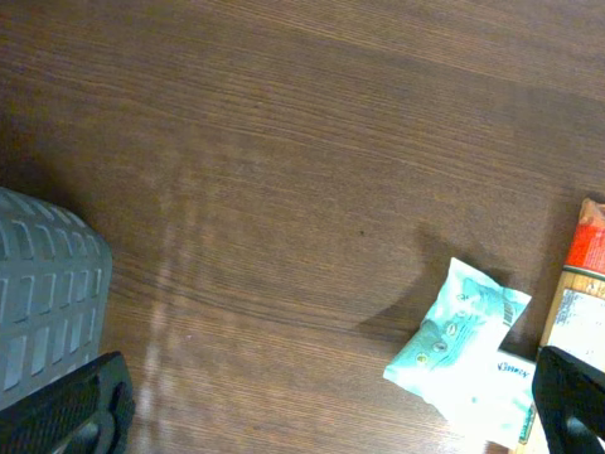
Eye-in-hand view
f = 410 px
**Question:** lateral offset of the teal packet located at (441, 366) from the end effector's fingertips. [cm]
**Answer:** 8.8 centimetres right

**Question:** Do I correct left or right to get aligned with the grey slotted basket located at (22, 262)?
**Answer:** left

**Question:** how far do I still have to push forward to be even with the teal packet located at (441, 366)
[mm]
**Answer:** 181 millimetres

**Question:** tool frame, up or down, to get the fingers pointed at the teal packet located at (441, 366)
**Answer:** down

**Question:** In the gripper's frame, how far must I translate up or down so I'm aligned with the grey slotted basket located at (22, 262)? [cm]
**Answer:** 4.4 centimetres down

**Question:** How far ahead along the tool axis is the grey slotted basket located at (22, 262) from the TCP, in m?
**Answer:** 0.122 metres

